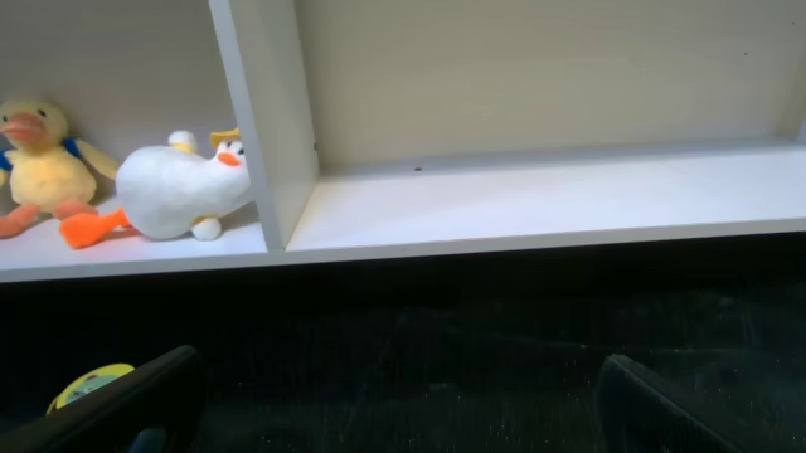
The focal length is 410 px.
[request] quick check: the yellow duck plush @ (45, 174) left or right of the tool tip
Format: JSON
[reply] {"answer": "left"}
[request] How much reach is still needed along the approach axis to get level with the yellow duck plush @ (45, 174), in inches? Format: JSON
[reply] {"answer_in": 11.2}
